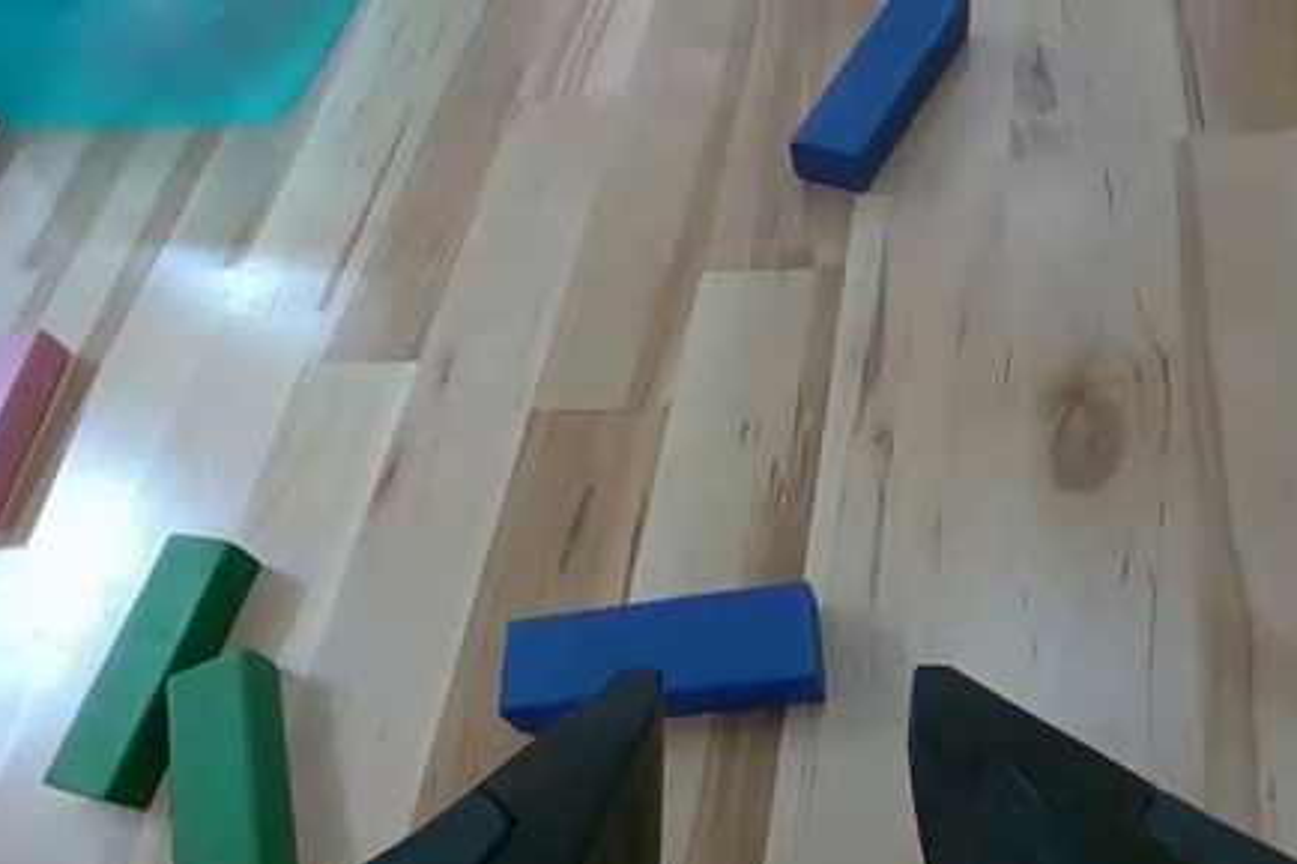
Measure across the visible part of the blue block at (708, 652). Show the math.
True size ≈ 7.5 cm
Opposite edges: (503, 673), (821, 641)
Size in pixels = √((821 - 503)² + (673 - 641)²) = 320 px
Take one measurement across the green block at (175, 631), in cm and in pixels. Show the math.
True size ≈ 7.3 cm
Opposite edges: (93, 797), (220, 543)
Size in pixels = √((220 - 93)² + (797 - 543)²) = 284 px
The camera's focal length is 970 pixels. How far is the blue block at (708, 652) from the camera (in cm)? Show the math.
Depth = focal length × true size / size in pixels = 970 × 7.5 / 320 = 22.7 cm
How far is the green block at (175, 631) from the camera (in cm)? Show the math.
Depth = focal length × true size / size in pixels = 970 × 7.3 / 284 = 24.9 cm
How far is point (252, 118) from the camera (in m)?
0.390
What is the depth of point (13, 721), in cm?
27.9
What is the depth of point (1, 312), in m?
0.375
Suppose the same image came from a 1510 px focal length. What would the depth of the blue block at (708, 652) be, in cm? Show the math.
Depth = focal length × true size / size in pixels = 1510 × 7.5 / 320 = 35.4 cm
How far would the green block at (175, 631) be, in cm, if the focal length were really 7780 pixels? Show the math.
Depth = focal length × true size / size in pixels = 7780 × 7.3 / 284 = 200.0 cm
